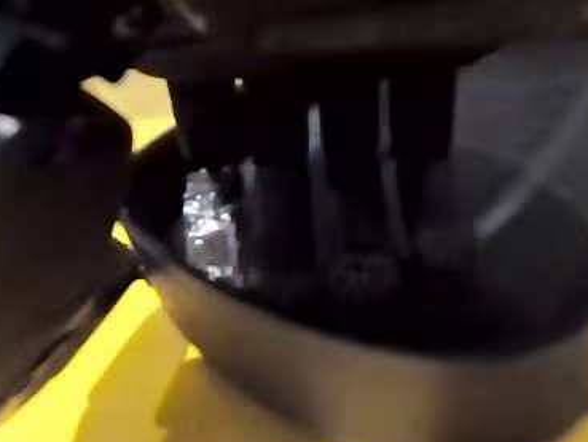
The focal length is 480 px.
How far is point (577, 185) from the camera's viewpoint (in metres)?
0.142

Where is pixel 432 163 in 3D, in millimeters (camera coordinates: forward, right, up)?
(99, 29, 12)

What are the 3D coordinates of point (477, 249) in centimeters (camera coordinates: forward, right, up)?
(11.7, 4.4, -0.7)

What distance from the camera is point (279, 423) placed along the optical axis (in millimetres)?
117

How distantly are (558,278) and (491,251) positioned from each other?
0.016m

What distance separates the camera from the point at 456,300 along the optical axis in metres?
0.104

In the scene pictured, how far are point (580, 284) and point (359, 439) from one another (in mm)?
60

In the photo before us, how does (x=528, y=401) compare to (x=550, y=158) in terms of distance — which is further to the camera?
(x=550, y=158)

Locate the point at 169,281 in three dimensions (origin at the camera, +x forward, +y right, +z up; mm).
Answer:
(93, -24, -12)

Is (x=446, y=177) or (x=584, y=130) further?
(x=584, y=130)

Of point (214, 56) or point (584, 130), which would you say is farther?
point (584, 130)

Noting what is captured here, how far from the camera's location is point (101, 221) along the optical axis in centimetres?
7.2

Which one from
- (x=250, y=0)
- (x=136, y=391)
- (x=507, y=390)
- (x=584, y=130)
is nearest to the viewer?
(x=250, y=0)

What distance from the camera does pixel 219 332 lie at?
0.306ft

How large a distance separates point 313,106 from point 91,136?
0.044 m

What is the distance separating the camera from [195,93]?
0.309 feet

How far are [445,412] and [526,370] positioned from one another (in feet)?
0.056

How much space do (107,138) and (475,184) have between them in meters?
0.116

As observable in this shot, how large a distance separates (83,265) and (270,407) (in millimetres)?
57

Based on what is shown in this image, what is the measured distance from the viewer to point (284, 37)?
2.50 inches

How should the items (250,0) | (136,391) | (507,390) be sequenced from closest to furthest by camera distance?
(250,0) → (507,390) → (136,391)

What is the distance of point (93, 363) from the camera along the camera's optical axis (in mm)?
146

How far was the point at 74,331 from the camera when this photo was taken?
7.8 centimetres
